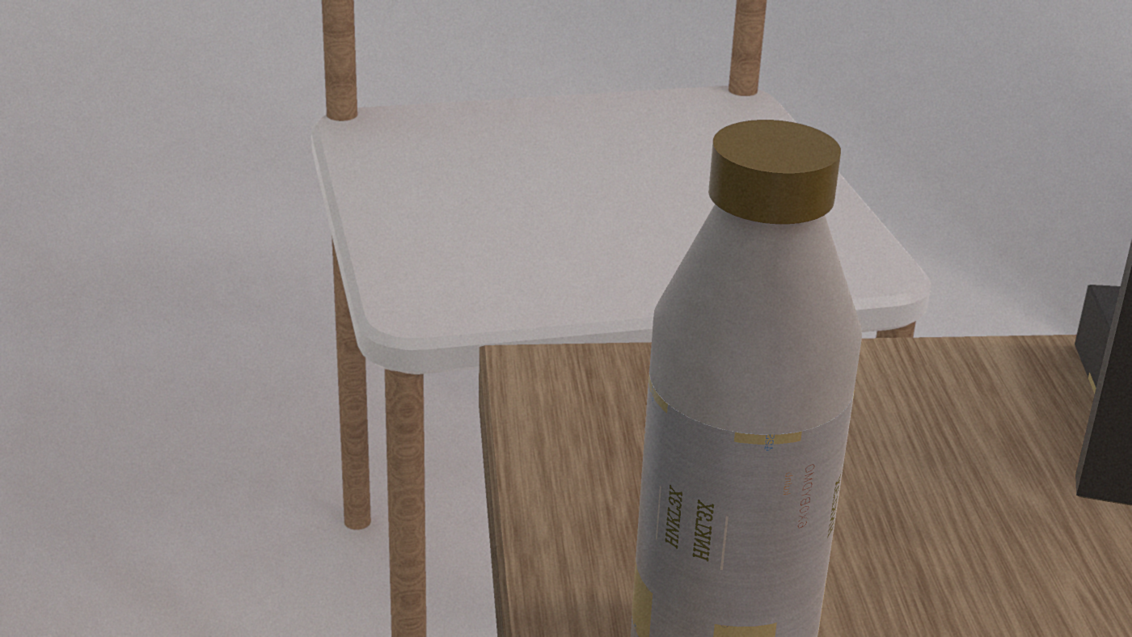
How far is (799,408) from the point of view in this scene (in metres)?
0.391

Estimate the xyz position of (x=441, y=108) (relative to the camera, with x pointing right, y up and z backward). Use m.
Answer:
(-0.113, 0.191, -1.490)

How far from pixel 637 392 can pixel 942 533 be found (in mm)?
121

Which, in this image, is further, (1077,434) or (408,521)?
(408,521)

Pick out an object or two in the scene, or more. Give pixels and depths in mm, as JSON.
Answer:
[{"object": "bottle", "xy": [749, 399], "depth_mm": 388}]

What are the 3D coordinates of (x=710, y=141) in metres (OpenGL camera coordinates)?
(0.128, 0.157, -1.449)

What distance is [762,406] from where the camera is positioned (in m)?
0.389

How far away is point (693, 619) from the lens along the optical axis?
0.426m

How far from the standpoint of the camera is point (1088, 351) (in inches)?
23.58

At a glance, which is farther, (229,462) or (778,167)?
(229,462)

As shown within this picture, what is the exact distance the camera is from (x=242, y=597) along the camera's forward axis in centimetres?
159.6

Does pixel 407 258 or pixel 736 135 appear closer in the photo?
pixel 736 135

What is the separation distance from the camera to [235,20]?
2.944 metres

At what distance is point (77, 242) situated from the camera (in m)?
2.205

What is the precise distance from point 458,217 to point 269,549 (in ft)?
1.713

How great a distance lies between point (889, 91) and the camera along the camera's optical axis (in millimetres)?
2763

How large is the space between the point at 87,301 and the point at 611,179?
0.954 m

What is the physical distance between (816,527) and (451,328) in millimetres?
756
